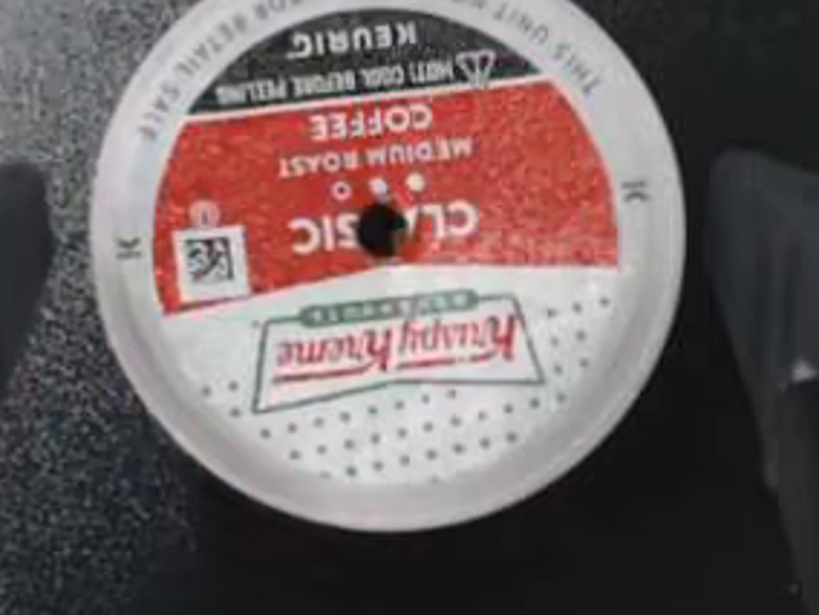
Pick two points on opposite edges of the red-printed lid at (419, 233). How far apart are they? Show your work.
True size ~ 5.0 cm
Edges: (93, 233), (682, 233)
Size in pixels = 682 - 93 = 589 px
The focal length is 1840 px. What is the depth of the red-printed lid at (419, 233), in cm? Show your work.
Depth = focal length * true size / size in pixels = 1840 * 5.0 / 589 = 15.6 cm
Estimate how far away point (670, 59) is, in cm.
19.5
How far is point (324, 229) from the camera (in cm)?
15.9
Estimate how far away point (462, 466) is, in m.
0.16
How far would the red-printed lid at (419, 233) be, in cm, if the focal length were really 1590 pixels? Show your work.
Depth = focal length * true size / size in pixels = 1590 * 5.0 / 589 = 13.5 cm
